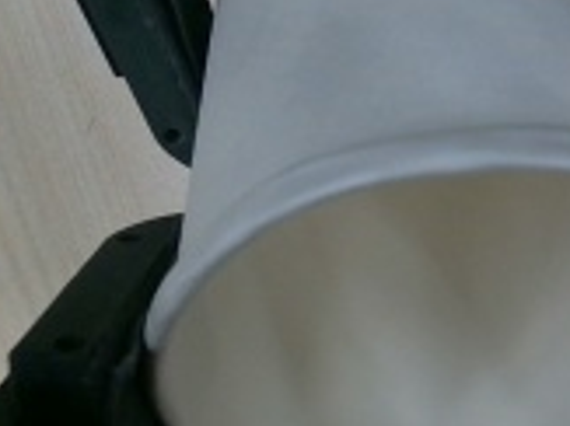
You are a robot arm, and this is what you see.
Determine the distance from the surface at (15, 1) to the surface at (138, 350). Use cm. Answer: 16.0
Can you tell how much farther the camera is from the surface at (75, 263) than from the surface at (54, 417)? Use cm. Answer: 14.9
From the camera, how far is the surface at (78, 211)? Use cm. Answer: 21.3
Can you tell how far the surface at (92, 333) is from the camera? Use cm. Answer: 7.0
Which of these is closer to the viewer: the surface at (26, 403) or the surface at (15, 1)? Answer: surface at (26, 403)
